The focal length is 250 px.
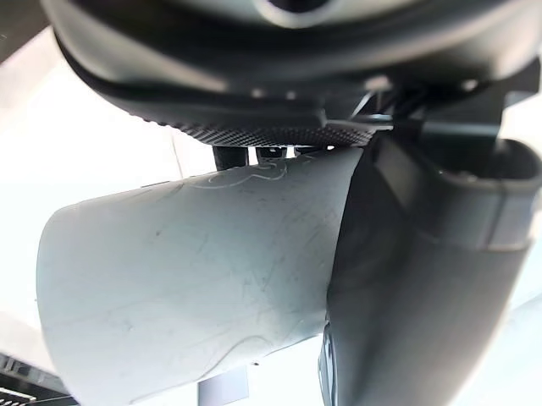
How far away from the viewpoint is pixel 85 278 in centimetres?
6.6

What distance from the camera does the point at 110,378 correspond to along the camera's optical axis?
6.4cm

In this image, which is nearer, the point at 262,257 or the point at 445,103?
the point at 445,103

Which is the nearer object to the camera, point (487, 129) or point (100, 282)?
point (487, 129)

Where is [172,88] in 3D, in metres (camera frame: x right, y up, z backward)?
(-0.020, 0.024, -0.047)

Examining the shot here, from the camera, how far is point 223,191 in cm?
7.9

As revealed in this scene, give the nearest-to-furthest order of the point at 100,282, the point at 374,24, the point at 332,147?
1. the point at 374,24
2. the point at 100,282
3. the point at 332,147

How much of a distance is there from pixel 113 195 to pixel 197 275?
40 mm

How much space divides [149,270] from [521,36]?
0.090 meters

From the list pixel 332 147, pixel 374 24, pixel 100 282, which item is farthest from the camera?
pixel 332 147

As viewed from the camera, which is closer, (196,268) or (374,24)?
(374,24)

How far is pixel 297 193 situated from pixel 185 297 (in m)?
0.044

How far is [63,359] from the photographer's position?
0.202 ft

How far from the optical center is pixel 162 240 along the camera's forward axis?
70mm

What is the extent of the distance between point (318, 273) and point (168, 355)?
46 mm

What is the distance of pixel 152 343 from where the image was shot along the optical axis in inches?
2.56

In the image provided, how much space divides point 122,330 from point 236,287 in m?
0.030

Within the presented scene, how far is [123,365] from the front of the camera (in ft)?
0.211

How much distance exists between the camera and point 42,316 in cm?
6.2

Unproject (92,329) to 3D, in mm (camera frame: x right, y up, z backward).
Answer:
(-47, -29, -63)

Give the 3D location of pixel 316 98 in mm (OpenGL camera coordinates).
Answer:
(6, 22, -47)

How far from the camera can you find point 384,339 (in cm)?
5.3

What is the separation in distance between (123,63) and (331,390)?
0.307ft
